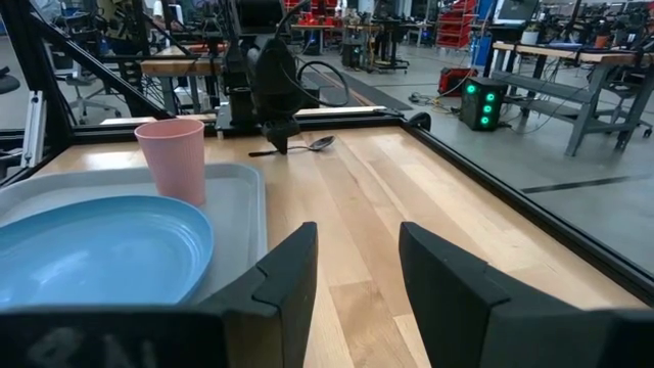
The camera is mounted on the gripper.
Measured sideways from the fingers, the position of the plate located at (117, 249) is 9.5 inches left.
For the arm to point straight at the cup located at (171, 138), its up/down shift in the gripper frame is 1.3 inches down.
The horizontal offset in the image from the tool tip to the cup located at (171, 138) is 7.7 inches left.
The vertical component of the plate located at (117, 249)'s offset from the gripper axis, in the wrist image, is 5.5 inches down.
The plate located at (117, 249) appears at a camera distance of 14.0 inches.
